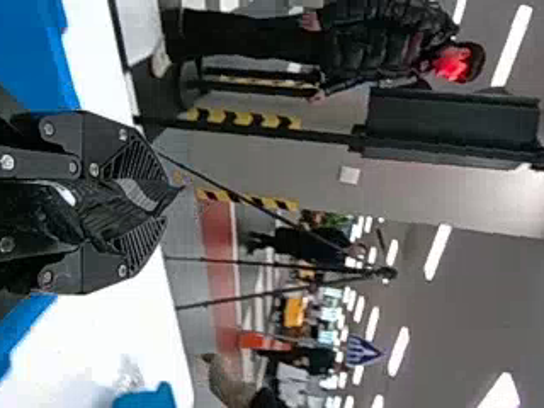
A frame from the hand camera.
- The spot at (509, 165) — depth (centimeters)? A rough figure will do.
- About 163 cm
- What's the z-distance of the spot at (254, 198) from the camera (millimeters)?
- About 2875 mm
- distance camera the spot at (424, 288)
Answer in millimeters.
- About 5487 mm
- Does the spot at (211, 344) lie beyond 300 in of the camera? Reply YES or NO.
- NO
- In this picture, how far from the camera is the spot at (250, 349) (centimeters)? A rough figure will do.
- About 530 cm
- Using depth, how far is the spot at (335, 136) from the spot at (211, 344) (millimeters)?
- About 3096 mm
